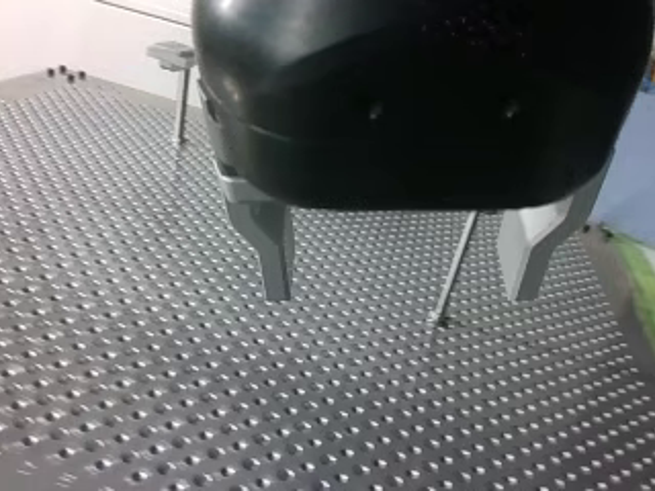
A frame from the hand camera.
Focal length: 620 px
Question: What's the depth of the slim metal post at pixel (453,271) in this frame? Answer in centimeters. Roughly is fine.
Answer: It's 51 cm away.

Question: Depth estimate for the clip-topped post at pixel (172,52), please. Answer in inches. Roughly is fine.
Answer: I'd estimate 27 in.

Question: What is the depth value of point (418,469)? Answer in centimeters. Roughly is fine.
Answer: It's about 36 cm away.

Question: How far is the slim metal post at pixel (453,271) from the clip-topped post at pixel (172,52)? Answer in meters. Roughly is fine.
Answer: About 0.40 m.

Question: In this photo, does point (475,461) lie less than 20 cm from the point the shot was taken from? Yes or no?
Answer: no

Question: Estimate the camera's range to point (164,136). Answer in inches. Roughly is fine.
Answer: It's about 31 in away.

